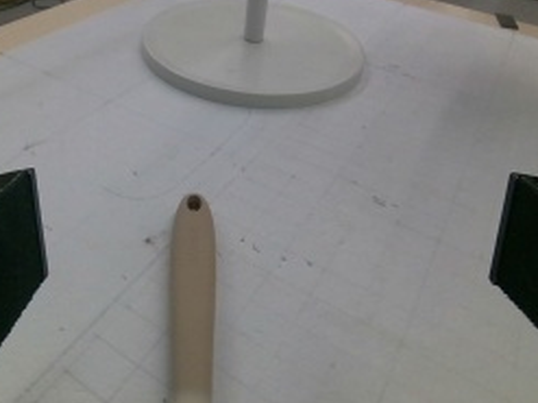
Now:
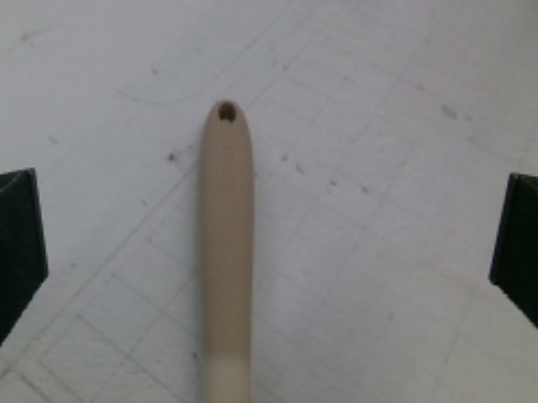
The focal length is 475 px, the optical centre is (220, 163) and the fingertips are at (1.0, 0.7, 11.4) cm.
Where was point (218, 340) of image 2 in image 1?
[184, 379]
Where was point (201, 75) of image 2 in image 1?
[174, 175]
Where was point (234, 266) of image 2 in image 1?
[198, 322]
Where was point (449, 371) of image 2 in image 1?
out of view
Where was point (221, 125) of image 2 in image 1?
[188, 213]
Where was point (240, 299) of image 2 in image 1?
[203, 348]
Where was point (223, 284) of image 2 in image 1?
[189, 336]
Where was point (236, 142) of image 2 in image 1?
[200, 226]
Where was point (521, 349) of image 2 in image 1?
[444, 390]
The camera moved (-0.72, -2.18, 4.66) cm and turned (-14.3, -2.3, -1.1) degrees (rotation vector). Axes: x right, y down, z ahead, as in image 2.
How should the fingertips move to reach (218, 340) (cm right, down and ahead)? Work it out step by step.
Match in image 1: (184, 379)
Lens distortion: small
With the camera's turn undone = (184, 379) rotated by (14.3, 2.3, 1.1) degrees = (202, 247)
Disparity in y = 247 − 340 = -93 px
Pixels from centre = 247 − 163 = 84 px
Depth = (focal length × move down − pixels from centre × move ahead) ÷ disparity = (475 × (-2.18) − 84 × 4.66) ÷ (-93) = (-1035.5 − 391.44) ÷ (-93) = -1426.94 ÷ (-93) = 15.3 cm
Right of the camera = (x − centre x) × depth ÷ focal length = (218 − 220) × 15.3 ÷ 475 = -0.1 cm
Down from the camera = (y − centre y) × depth ÷ focal length = (340 − 163) × 15.3 ÷ 475 = 5.7 cm
Offset = (right, down, depth) − fingertips = (-0.1, 5.7, 15.3) − (1.0, 0.7, 11.4) = (-1.1, 5.0, 3.9) cm
Between the fingers? no
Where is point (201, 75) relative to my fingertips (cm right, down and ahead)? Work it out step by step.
Match in image 1: (174, 175)
Lens distortion: small
With the camera's turn undone = (174, 175) rotated by (14.3, 2.3, 1.1) degrees = (193, 54)
Disparity in y = 54 − 75 = -21 px
Pixels from centre = 54 − 163 = -109 px
Depth = (focal length × move down − pixels from centre × move ahead) ÷ disparity = (475 × (-2.18) − (-109) × 4.66) ÷ (-21) = (-1035.5 − (-507.94)) ÷ (-21) = -527.56 ÷ (-21) = 25.1 cm
Right of the camera = (x − centre x) × depth ÷ focal length = (201 − 220) × 25.1 ÷ 475 = -1.0 cm
Down from the camera = (y − centre y) × depth ÷ focal length = (75 − 163) × 25.1 ÷ 475 = -4.7 cm
Offset = (right, down, depth) − fingertips = (-1.0, -4.7, 25.1) − (1.0, 0.7, 11.4) = (-2.0, -5.4, 13.7) cm
Between the fingers? no
